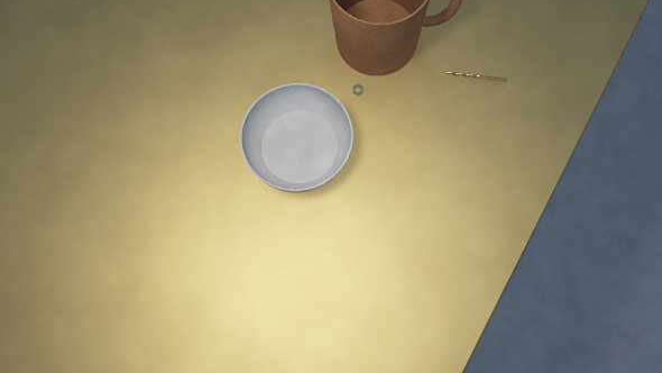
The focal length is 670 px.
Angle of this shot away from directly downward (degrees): 14
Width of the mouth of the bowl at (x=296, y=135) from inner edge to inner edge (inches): 3.8
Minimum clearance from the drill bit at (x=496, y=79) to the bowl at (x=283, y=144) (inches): 4.4
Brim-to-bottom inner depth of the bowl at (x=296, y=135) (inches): 1.2
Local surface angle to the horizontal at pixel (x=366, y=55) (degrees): 87
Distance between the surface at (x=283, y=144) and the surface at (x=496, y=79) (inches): 8.4
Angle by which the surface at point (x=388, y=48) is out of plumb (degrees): 2
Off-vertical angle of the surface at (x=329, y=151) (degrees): 90
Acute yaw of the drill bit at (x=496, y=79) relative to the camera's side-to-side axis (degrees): 8
